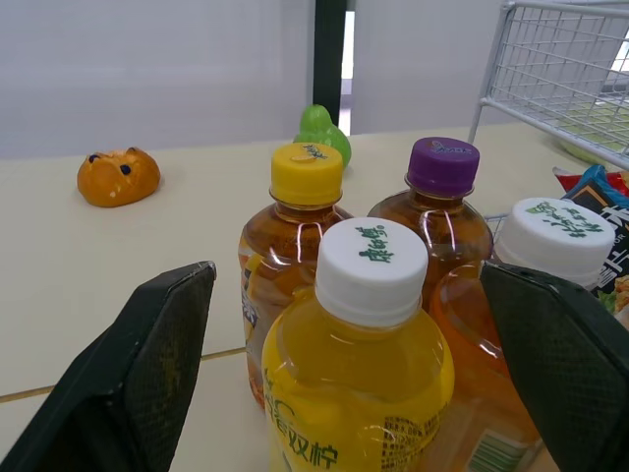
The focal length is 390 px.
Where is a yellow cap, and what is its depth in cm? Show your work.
Pixel: (307, 169)
Edge pixels: (271, 172), (341, 175)
Span in pixels = sqrt((341 - 271)^2 + (175 - 172)^2) = 70 px
Actual span ≈ 2.8 cm
Depth = focal length * actual span / span in pixels = 390 * 2.8 / 70 = 15.6 cm
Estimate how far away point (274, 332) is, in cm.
12.3
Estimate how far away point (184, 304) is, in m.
0.079
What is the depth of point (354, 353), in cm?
10.5
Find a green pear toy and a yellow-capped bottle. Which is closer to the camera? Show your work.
Green pear toy: at (317, 128), depth ≈ 46.3 cm
Yellow-capped bottle: at (357, 359), depth ≈ 10.5 cm
Depths: 10.5 < 46.3
Closer to the camera: yellow-capped bottle
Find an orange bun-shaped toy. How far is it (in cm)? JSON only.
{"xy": [119, 177], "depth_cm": 40.5}
